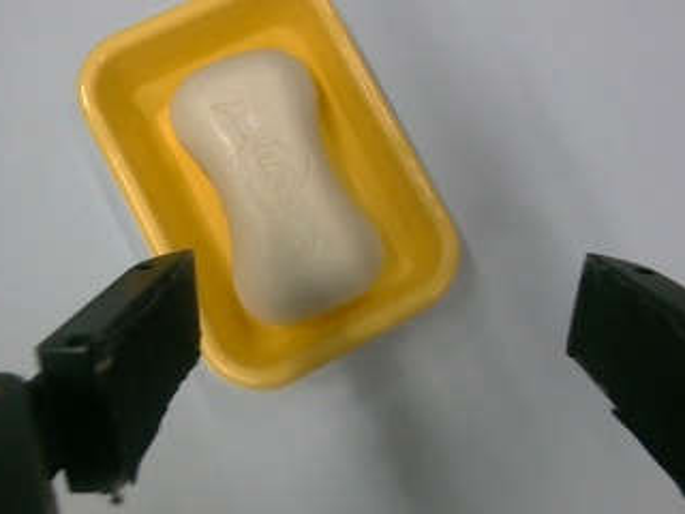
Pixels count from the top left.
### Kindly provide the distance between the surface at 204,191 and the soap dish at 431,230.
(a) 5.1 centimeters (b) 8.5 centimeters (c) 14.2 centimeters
(b)

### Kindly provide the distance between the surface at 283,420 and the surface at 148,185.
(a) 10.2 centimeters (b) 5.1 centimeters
(a)

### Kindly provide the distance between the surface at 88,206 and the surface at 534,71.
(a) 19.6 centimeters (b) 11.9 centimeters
(a)

